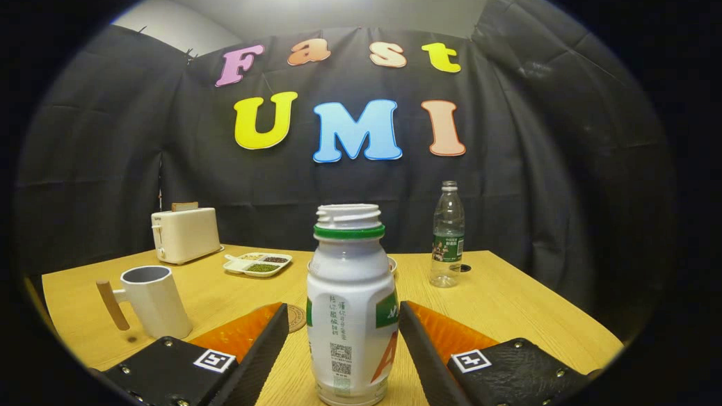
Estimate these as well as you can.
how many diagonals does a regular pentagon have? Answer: A regular pentagon has five diagonals.
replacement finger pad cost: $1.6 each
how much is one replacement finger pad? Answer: $1.6
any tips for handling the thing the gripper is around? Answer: Keep it upright and grip it gently, since its top looks open and anything inside could spill.
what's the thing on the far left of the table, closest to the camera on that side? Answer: a white mug with a wooden-looking handle
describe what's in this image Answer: A gripper with orange-and-black fingers is around a white bottle on a wooden table, with a mug, toaster, divided tray and clear bottle nearby and colorful letters on a black curtain behind.
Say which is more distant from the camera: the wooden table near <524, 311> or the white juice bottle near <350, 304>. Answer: The wooden table.
